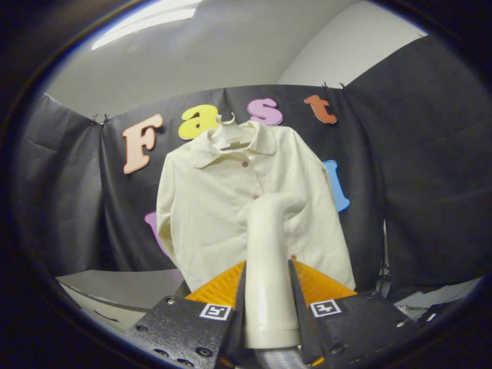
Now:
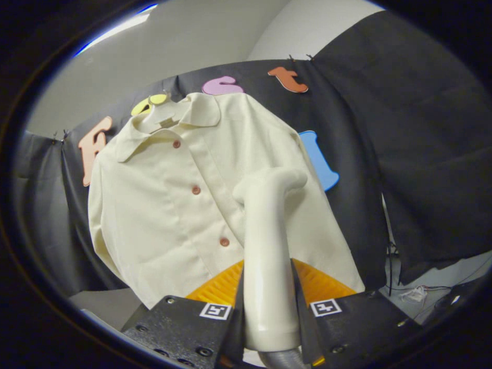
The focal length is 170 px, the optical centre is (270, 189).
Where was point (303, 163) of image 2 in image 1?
[328, 191]
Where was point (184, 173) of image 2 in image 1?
[249, 186]
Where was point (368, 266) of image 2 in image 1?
[363, 281]
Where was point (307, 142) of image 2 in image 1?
[330, 172]
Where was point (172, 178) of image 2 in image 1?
[240, 188]
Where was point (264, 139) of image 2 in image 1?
[305, 170]
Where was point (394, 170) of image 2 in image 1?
[398, 202]
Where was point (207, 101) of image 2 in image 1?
[266, 132]
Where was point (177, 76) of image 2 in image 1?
[225, 89]
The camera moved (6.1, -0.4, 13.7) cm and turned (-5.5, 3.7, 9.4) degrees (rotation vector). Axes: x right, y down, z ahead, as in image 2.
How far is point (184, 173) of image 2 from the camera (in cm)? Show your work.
In image 1: (249, 186)
Lens distortion: too large to triangulate
Depth by eye ~ 25.0 cm
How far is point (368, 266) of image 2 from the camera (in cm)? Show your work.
In image 1: (363, 281)
Lens distortion: too large to triangulate
Depth by eye ~ 72.6 cm
